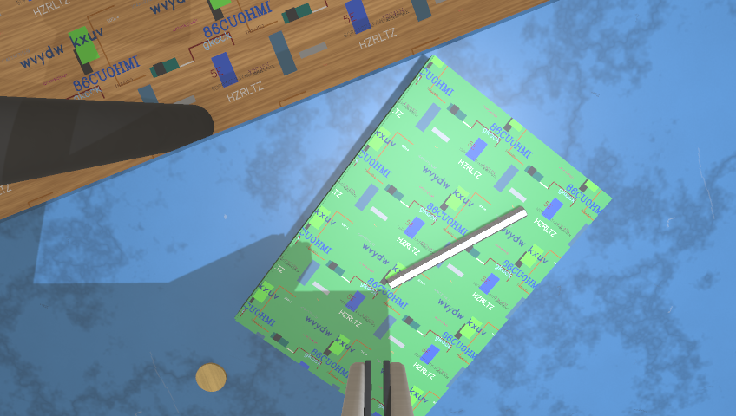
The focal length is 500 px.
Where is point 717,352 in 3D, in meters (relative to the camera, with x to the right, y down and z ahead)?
(0.209, 0.087, 0.299)

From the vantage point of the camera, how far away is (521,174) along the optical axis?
0.848 feet

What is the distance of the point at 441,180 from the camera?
10.20 inches

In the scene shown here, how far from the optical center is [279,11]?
3.437 feet

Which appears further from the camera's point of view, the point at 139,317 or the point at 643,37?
the point at 139,317

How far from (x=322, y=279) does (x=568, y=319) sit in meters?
0.148

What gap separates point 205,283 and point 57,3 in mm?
1046

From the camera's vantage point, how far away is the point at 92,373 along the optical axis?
0.300 metres

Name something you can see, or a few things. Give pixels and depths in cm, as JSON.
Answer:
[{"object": "book", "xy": [406, 218], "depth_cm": 26.3}, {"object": "coin", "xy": [211, 377], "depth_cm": 29.8}]

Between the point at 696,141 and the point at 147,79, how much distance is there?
1058mm

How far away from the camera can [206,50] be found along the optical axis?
1062 millimetres

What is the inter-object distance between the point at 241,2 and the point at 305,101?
88.9cm

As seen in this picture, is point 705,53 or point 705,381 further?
point 705,381

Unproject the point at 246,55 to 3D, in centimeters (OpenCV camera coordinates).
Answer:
(-25.8, -32.6, 106.4)

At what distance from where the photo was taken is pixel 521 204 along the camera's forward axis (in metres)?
0.262

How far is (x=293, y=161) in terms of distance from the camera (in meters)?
0.276

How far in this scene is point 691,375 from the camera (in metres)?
0.302

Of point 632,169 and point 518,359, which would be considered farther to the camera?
point 518,359
